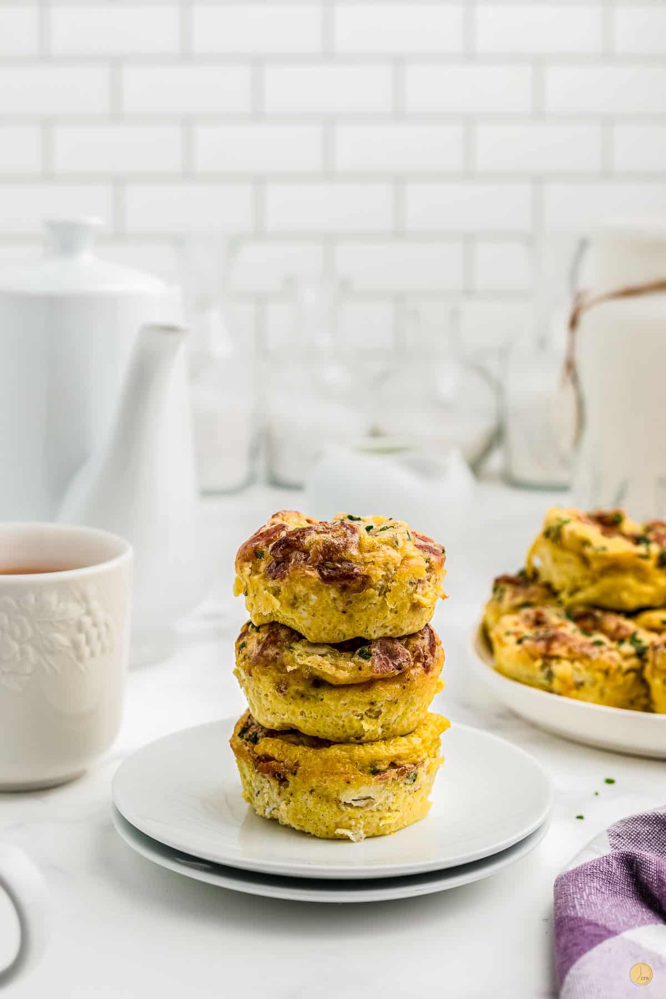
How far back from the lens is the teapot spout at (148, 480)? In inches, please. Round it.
33
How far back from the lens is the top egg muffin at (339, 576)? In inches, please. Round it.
24
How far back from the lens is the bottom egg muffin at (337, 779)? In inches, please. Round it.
24
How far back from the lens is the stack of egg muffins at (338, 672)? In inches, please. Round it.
24
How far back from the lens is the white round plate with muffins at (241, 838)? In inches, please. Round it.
24
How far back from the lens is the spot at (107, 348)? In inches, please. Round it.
33
